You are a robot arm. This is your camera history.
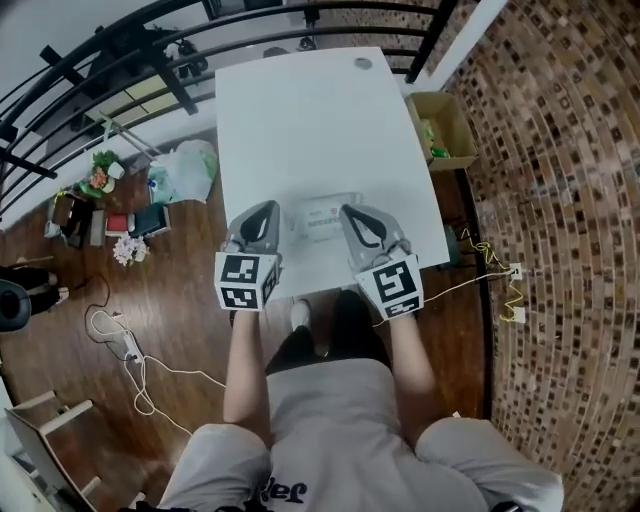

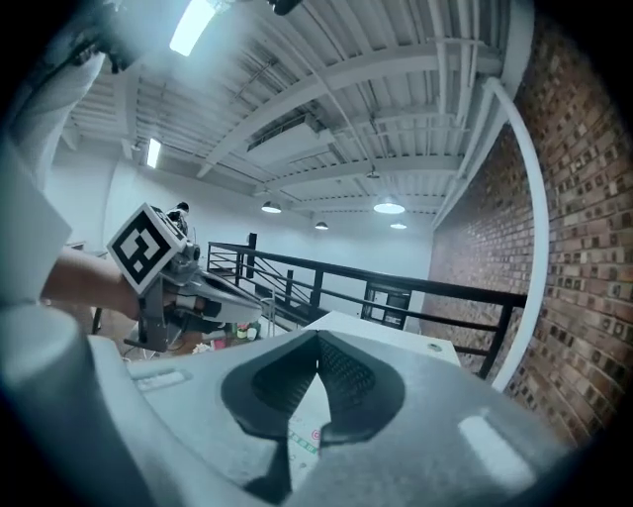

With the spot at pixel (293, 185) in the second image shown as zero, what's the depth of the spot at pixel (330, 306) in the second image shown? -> 2.72 meters
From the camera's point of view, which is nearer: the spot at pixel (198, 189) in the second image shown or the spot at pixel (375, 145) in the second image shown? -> The spot at pixel (375, 145) in the second image shown
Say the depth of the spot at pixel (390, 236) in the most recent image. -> 5.61 meters
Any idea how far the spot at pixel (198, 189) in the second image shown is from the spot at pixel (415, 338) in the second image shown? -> 5.10 meters
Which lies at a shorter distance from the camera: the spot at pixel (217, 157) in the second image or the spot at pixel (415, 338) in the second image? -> The spot at pixel (415, 338) in the second image
